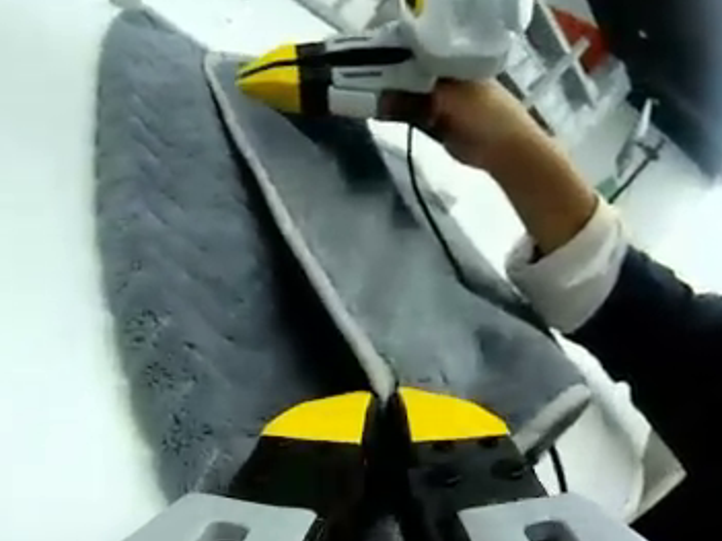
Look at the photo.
### What's the camera's distance to pixel 293,99?
266 millimeters

### So how far away from us is pixel 182,371 in this picture?
136 millimeters

### what depth is pixel 554,77 at
3328 millimeters

### Along the viewing direction, how far away is pixel 597,151?
5025 millimeters

